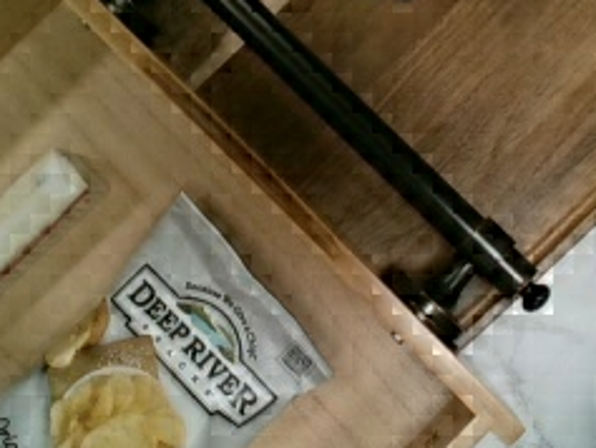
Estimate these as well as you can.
What depth would a depth sensor at the camera report for point (212, 260)? Use millimetres. 431mm
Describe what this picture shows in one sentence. An open wooden drawer with a dark metal handle holds a Deep River chip bag and a white block-like object, with a white marbled surface visible at the lower right.
Can you measure the drawer at (79, 220) to point (129, 325)? Use millimetres. 80mm
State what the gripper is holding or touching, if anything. Nothing that can be seen.
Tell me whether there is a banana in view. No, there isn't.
Give me the range from the camera to point (194, 200). Use millimetres. 454mm
